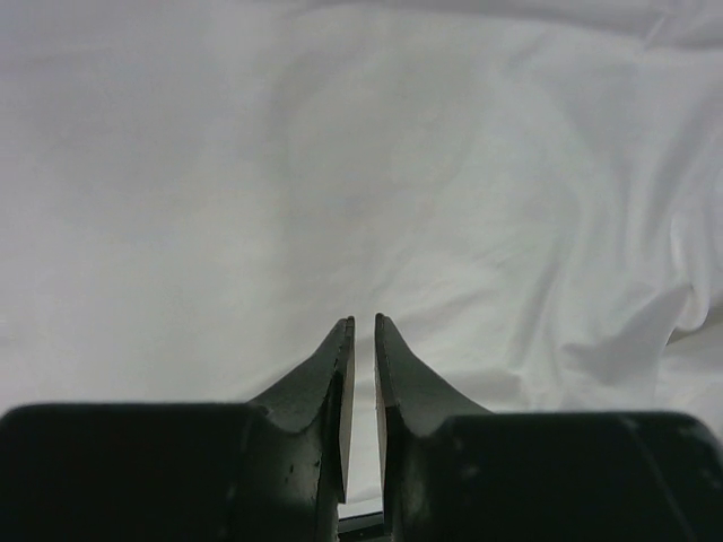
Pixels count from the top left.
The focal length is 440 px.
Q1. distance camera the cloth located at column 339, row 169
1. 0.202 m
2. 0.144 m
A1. 1

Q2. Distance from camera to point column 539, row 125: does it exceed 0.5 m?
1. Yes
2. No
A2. 2

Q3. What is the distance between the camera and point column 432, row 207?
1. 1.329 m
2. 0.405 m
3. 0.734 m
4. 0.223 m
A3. 4

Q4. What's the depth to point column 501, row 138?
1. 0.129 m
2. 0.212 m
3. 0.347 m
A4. 2

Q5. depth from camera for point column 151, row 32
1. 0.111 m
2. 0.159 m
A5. 2

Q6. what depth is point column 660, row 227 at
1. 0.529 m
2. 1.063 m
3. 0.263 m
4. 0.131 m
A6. 3

